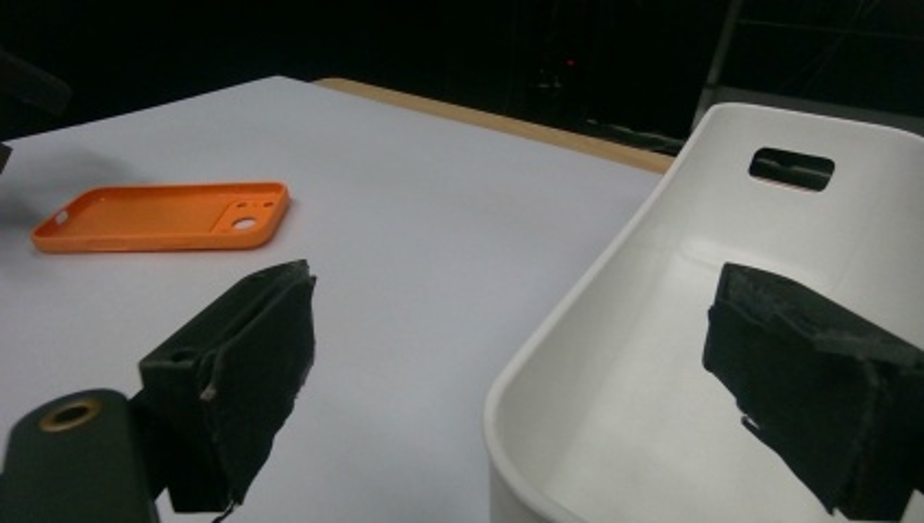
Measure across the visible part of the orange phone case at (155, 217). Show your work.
True size ≈ 15.7 cm
Edges: (44, 221), (281, 214)
Apparent size = √((281 − 44)² + (221 − 214)²) = 237 px
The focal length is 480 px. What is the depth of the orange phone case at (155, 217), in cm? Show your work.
Depth = focal length × true size ÷ apparent size = 480 × 15.7 ÷ 237 = 31.8 cm
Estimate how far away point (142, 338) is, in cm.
24.5
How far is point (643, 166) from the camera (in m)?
0.46
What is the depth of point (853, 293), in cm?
25.4
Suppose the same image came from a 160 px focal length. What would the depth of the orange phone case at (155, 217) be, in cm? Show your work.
Depth = focal length × true size ÷ apparent size = 160 × 15.7 ÷ 237 = 10.6 cm
